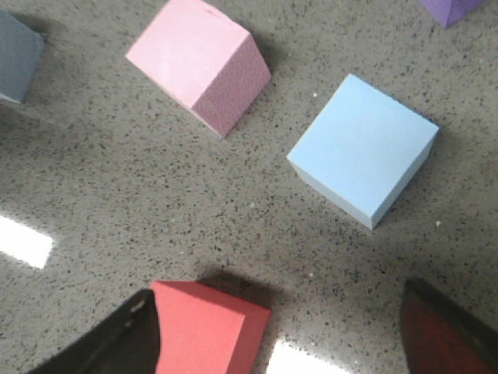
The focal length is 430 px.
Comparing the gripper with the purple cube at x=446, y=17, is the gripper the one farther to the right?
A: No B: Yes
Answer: A
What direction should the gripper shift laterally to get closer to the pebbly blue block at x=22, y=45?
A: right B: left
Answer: B
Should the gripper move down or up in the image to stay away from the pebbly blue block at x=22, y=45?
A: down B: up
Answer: A
